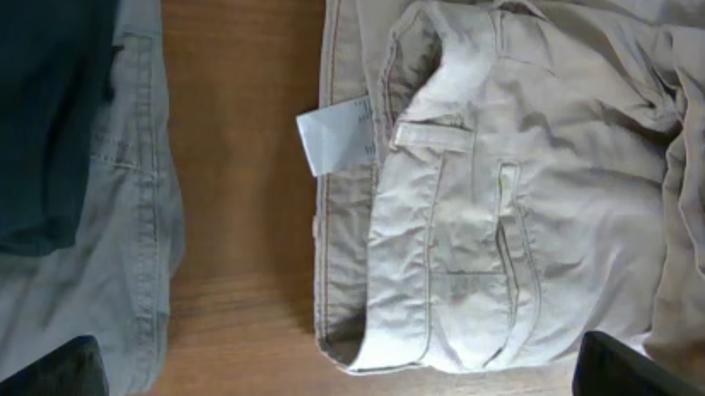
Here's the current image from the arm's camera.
What's the depth to the spot at (16, 120)?
A: 31.3 centimetres B: 13.2 centimetres C: 20.3 centimetres
C: 20.3 centimetres
Let me check the distance from the spot at (123, 99) to the spot at (429, 352).
A: 6.8 centimetres B: 19.8 centimetres C: 33.8 centimetres D: 11.6 centimetres
B: 19.8 centimetres
How far is the spot at (321, 239) from where the picture was taken?
A: 21.4 centimetres B: 31.3 centimetres
B: 31.3 centimetres
